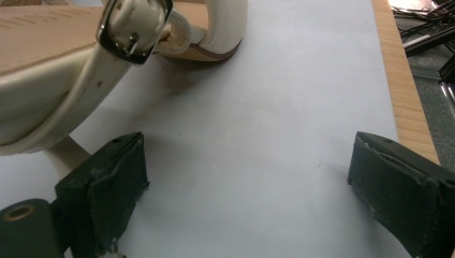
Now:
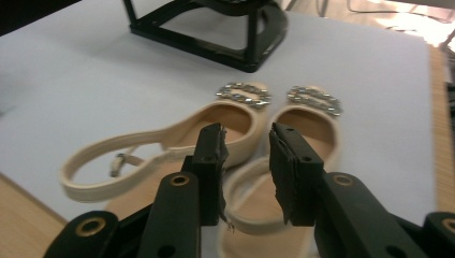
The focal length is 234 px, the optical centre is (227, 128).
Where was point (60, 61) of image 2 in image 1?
out of view
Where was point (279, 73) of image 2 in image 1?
out of view
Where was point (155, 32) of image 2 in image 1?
out of view
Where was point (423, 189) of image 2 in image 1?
[367, 52]
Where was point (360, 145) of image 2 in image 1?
[282, 18]
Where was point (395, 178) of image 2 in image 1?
[330, 45]
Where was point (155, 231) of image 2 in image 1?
on the gripper
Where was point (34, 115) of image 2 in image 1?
out of view
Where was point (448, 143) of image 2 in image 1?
[391, 18]
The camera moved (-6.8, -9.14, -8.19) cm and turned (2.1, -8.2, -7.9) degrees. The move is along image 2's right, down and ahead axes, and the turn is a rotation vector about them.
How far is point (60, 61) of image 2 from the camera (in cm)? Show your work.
Match in image 1: out of view, so can't triangulate
Depth by eye: about 38.5 cm
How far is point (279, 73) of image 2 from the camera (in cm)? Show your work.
Match in image 1: out of view, so can't triangulate
Depth by eye: about 34.7 cm
